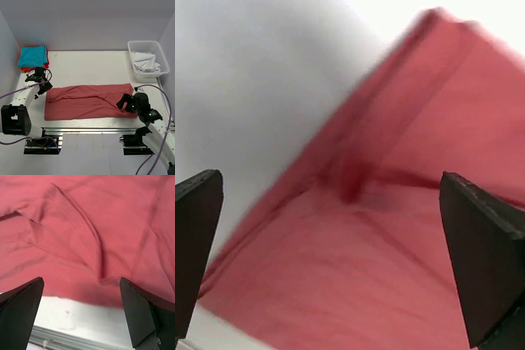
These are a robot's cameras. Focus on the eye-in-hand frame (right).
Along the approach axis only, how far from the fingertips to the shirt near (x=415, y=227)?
32 mm
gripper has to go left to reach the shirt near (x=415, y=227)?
no
